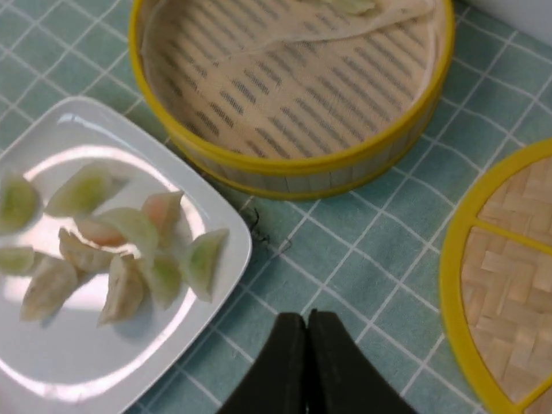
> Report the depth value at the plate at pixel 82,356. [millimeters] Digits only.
408
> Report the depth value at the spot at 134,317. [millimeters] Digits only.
412
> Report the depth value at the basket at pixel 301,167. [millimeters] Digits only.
375
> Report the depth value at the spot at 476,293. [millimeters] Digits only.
380
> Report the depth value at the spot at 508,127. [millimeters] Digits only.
437
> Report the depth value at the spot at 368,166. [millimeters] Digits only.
404
